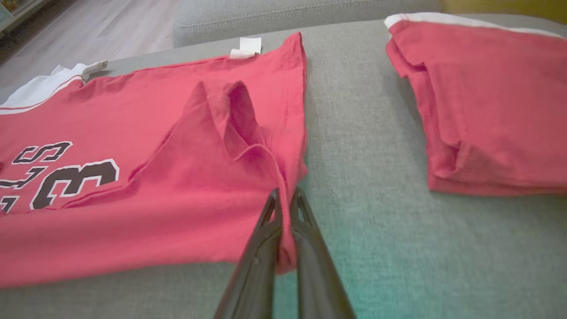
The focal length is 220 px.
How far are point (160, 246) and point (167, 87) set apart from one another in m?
0.173

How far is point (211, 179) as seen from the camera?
13.4cm

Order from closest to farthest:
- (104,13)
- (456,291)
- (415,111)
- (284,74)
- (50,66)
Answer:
(456,291)
(415,111)
(284,74)
(50,66)
(104,13)

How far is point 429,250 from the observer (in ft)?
0.398

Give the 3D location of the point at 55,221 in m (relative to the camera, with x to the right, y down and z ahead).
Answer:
(-0.139, 0.027, 0.127)

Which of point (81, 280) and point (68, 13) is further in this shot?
point (68, 13)

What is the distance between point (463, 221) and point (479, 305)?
4.4 cm

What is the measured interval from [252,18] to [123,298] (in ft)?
1.546

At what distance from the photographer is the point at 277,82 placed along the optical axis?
20.0 cm

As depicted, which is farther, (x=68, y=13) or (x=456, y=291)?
(x=68, y=13)

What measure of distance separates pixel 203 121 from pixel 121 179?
0.090 meters

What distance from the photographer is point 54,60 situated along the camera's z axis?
124.6 centimetres

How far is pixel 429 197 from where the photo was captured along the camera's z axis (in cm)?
13.5

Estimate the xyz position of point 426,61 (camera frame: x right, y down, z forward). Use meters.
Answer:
(0.095, -0.077, 0.142)

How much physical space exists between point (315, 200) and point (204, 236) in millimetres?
71

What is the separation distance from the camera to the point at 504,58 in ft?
0.464

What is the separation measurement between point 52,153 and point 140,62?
164 millimetres

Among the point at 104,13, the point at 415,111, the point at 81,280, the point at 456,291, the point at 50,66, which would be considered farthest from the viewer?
the point at 104,13

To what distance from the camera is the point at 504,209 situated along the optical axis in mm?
127

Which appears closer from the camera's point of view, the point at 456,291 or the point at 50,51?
the point at 456,291

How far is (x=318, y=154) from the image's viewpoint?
0.526ft

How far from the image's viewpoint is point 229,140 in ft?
0.405

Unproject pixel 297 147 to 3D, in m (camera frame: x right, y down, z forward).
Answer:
(0.008, -0.017, 0.128)
